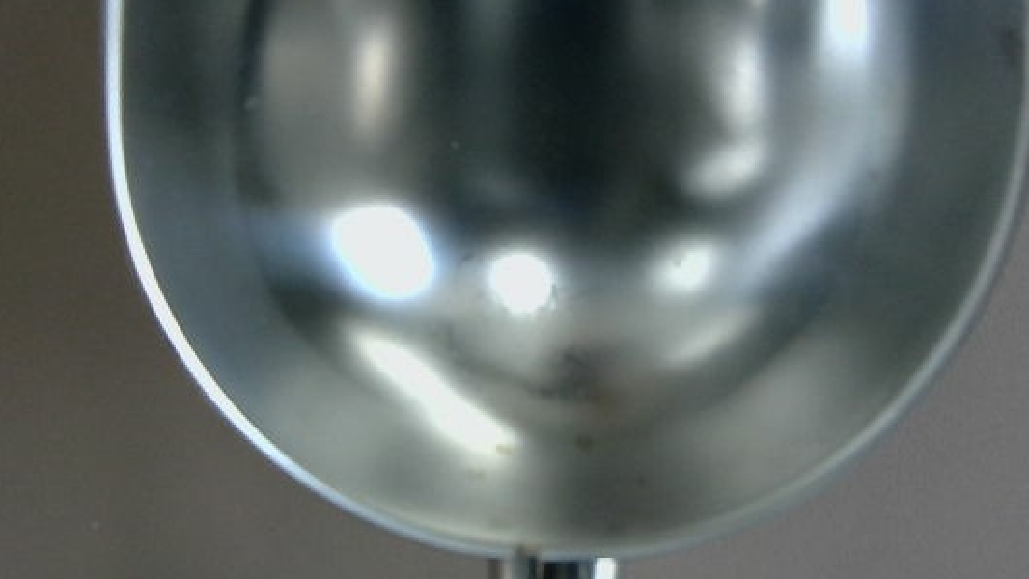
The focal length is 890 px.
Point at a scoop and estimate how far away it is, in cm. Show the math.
Position in the image: (570, 155)
Edges: (139, 272), (993, 272)
Span in the image = 993 − 139 = 854 px
True span ≈ 12.0 cm
Distance from the camera = focal length × true span / span in the image = 890 × 12.0 / 854 = 12.5 cm
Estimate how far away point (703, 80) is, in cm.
13.0
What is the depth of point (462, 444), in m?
0.120
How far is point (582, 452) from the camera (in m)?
0.119
